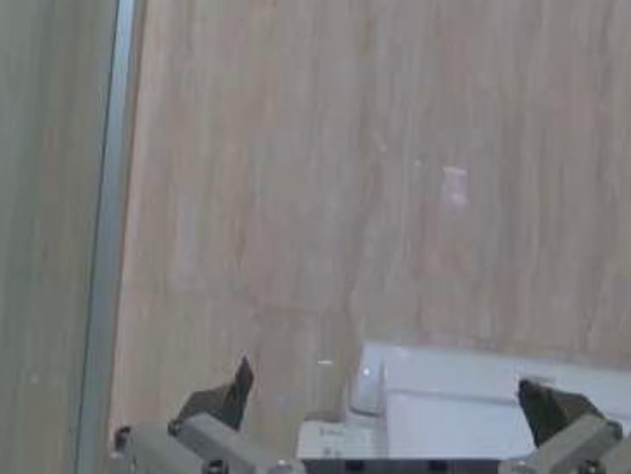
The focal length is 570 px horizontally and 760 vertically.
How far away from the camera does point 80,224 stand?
0.808 metres

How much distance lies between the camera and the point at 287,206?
85.3cm

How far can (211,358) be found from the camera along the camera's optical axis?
0.832 m

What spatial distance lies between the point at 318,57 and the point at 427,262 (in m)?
0.293

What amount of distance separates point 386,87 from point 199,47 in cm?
29.2

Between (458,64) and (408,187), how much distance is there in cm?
17.1

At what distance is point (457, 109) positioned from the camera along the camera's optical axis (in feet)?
2.837

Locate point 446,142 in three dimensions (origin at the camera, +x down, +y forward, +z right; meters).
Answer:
(-0.112, 0.861, 0.205)

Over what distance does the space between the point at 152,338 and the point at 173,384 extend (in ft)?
0.194

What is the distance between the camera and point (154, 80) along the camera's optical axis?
865 mm

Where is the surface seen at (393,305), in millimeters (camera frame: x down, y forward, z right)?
(77, 847, 117)

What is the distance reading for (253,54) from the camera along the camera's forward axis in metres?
0.872

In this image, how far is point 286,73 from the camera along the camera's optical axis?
0.870 meters

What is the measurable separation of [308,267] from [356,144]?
0.526ft

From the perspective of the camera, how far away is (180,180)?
853mm

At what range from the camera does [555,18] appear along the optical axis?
870 millimetres

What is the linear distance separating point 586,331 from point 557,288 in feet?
0.225

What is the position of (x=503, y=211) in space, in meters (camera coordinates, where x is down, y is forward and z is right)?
(-0.030, 0.853, 0.294)
